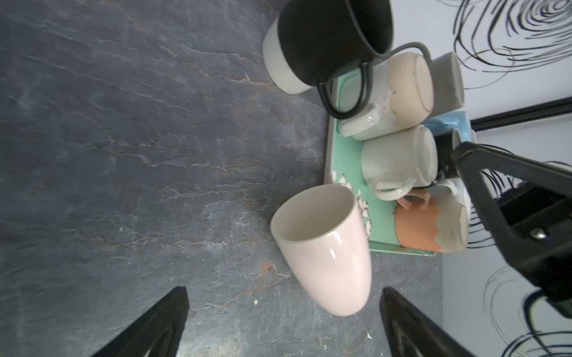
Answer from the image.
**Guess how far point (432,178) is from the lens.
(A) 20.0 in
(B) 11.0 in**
B

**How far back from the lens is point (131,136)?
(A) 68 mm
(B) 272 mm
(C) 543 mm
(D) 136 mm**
D

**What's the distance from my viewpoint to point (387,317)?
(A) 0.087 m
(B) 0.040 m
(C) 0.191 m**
A

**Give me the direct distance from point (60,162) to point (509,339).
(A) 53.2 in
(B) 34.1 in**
B

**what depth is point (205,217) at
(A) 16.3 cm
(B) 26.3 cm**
A

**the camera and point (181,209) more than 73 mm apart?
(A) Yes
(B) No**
A

